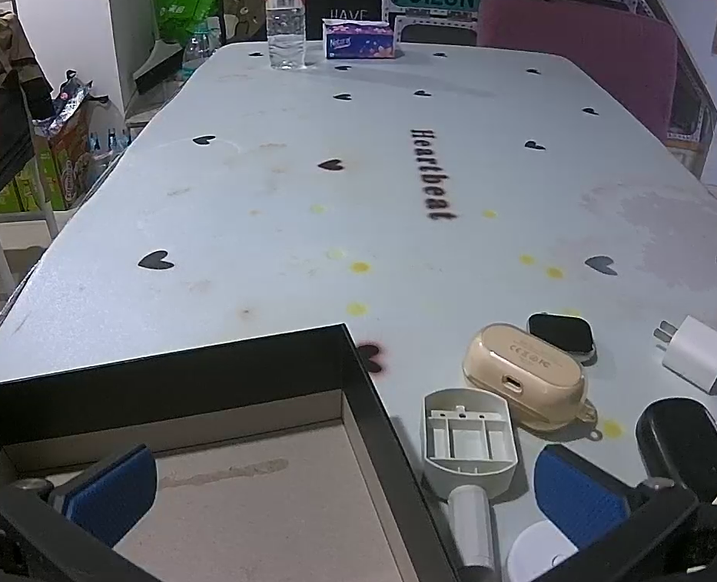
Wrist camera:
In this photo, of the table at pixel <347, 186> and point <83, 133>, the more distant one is point <83, 133>.
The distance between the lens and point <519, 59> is 1.00 metres.
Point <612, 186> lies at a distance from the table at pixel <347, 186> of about 0.29 metres.
